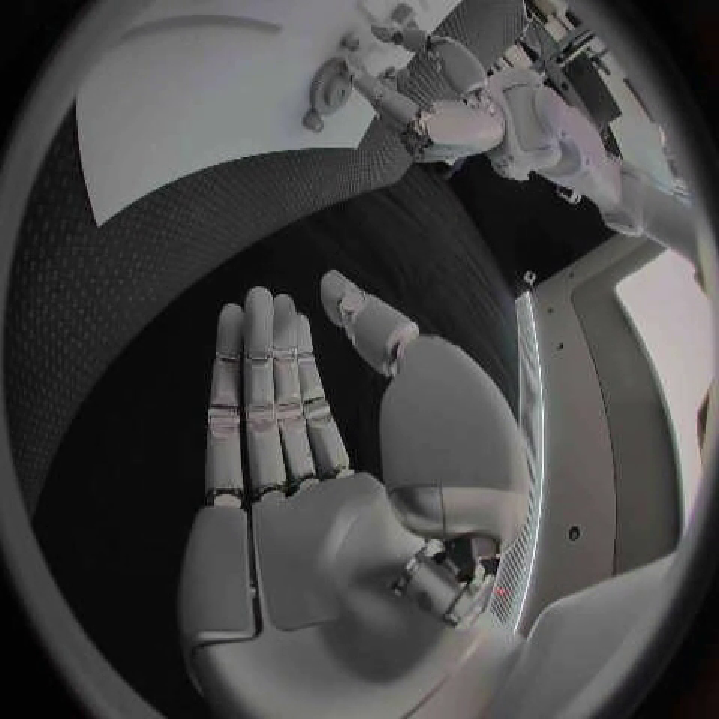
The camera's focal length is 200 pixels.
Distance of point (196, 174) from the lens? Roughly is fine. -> 0.12 m
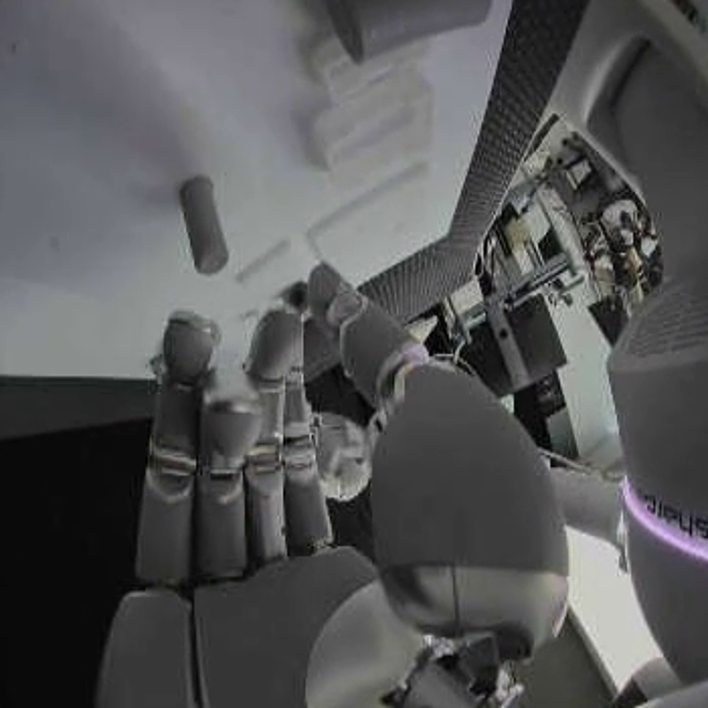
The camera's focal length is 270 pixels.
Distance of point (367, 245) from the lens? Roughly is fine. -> 0.27 m
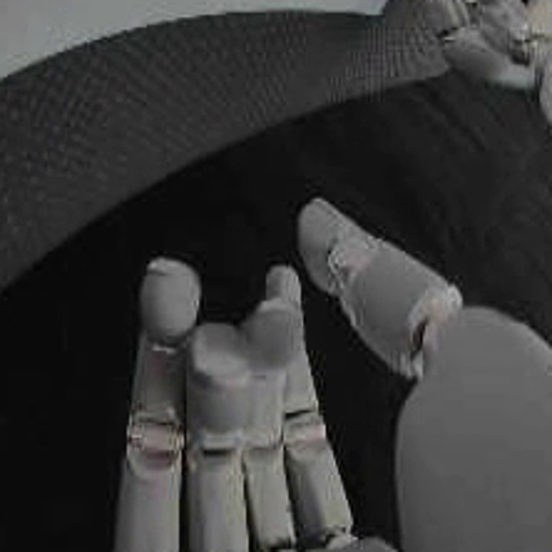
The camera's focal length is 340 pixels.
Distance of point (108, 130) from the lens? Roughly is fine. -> 0.23 m
